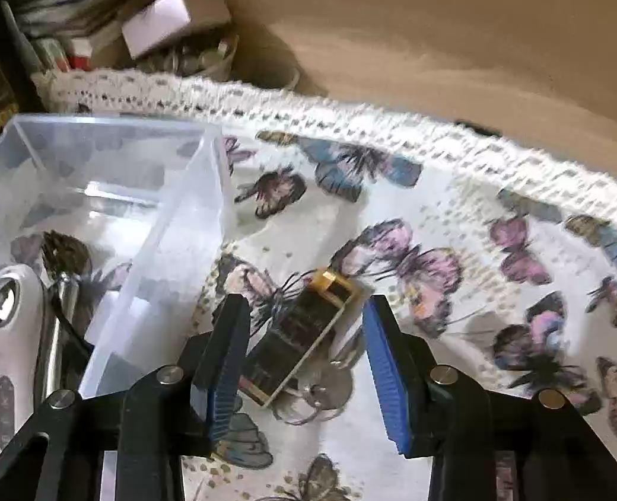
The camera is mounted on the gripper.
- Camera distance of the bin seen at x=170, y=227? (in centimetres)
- 14.6 centimetres
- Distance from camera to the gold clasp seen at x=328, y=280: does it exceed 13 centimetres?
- Yes
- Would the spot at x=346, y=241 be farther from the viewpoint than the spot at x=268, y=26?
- No
